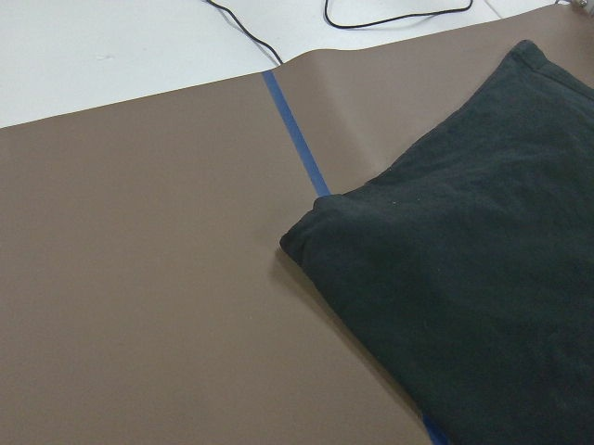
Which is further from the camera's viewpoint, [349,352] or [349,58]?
[349,58]

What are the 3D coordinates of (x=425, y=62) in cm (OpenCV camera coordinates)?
(12.7, -16.2, 42.9)

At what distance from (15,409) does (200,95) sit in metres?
0.279

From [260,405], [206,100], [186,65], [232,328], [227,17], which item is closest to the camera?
[260,405]

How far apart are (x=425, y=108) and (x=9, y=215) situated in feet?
1.176

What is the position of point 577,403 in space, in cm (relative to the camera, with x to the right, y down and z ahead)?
(17.6, 11.2, 26.9)

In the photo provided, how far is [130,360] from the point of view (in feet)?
0.913

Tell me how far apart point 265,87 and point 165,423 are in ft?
0.950

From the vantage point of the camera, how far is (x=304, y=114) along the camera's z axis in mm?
387

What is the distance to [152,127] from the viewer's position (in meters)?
0.372

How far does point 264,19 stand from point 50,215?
42.8cm

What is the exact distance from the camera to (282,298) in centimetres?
30.4

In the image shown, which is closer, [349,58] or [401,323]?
[401,323]

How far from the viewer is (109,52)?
56.4 cm

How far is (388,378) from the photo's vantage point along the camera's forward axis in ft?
0.921

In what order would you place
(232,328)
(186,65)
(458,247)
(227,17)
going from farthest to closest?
(227,17) → (186,65) → (458,247) → (232,328)

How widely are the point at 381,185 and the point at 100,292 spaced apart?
0.737 feet

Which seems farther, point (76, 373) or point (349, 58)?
point (349, 58)

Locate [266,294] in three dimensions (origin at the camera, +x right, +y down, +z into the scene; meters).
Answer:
(-0.022, 0.049, 0.305)

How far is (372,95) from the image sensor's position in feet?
1.323

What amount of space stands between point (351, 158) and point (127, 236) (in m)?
0.190

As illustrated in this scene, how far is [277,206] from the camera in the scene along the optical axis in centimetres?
34.1

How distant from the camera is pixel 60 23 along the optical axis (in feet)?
1.923
